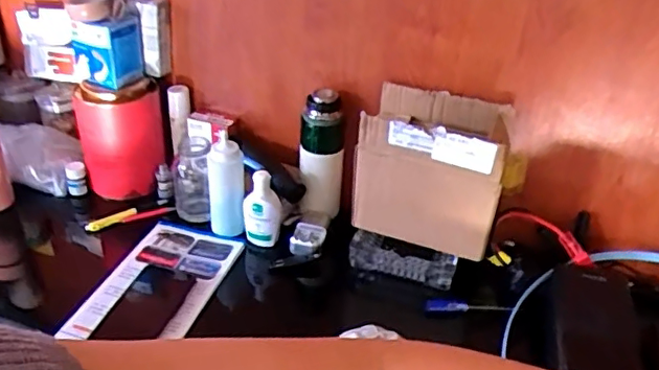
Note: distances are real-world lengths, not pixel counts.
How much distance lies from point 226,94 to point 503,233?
575 mm

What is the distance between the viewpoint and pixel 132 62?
1011 millimetres

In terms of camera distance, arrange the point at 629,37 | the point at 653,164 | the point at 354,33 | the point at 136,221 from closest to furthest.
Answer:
the point at 629,37 → the point at 653,164 → the point at 354,33 → the point at 136,221

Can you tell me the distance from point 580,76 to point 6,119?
3.351 ft

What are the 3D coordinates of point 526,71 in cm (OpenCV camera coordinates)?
(26.0, -15.0, 79.8)

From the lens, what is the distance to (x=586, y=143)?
0.819 m

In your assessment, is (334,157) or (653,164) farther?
(334,157)

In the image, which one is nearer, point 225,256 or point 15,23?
point 225,256

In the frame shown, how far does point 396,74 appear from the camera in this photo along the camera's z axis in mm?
909

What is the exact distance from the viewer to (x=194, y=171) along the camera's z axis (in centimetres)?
98.5

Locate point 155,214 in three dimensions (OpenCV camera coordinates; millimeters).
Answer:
(-287, 49, 999)

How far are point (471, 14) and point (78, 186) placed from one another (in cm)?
70.4

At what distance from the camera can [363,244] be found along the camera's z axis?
876 millimetres

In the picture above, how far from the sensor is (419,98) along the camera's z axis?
33.60 inches

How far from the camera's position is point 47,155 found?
107.0cm

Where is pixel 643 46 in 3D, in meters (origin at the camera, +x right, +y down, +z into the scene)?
(0.377, -0.166, 0.725)

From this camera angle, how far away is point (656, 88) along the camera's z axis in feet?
2.463

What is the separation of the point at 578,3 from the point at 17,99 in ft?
3.225

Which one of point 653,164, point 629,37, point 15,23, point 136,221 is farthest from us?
point 15,23

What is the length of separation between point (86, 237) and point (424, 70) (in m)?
0.807

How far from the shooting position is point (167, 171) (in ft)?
3.331

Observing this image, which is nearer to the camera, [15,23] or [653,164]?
[653,164]

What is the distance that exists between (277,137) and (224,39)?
196 mm
